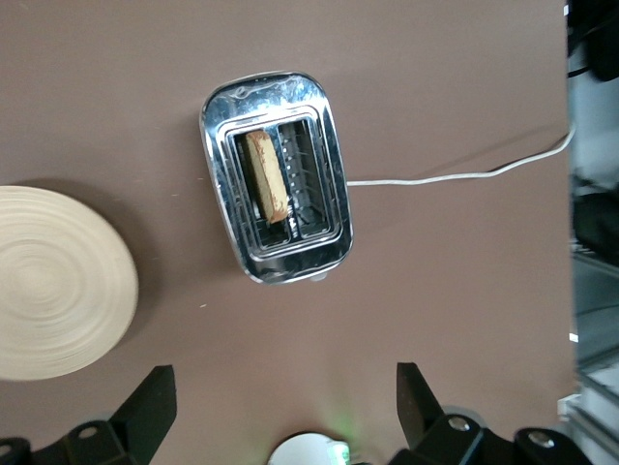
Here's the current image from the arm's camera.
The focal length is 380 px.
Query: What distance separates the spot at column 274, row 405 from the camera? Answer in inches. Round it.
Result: Approx. 29 in
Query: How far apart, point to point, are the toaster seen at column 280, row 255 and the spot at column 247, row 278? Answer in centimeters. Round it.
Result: Approx. 20 cm
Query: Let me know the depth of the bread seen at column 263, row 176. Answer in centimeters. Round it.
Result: Approx. 43 cm
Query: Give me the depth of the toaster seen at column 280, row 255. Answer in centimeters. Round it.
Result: Approx. 47 cm
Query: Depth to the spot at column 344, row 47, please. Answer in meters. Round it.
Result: Approx. 0.59 m
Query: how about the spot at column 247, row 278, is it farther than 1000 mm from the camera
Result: No
